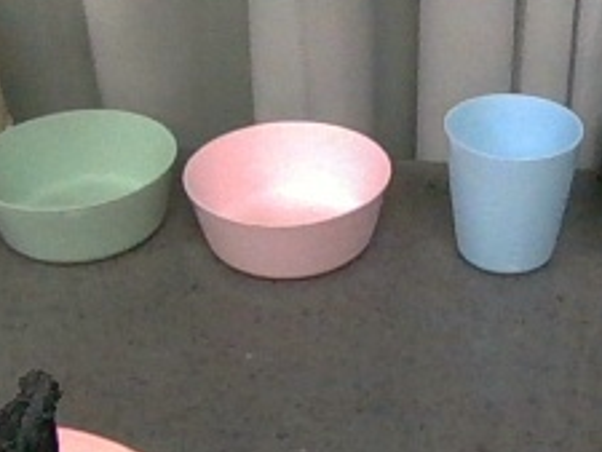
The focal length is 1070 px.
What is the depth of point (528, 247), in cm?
58.8
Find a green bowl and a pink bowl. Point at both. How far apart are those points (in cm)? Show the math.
Green bowl: at (70, 185), depth ≈ 65.6 cm
Pink bowl: at (284, 193), depth ≈ 64.5 cm
Difference across the image ≈ 13.3 cm
Depth difference = 65.6 − 64.5 = 1.1 cm
Straight-line distance = √(difference across the image² + depth difference²) = √(13.3² + 1.1²) = 13.3 cm
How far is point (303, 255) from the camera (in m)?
0.578
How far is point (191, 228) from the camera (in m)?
0.631
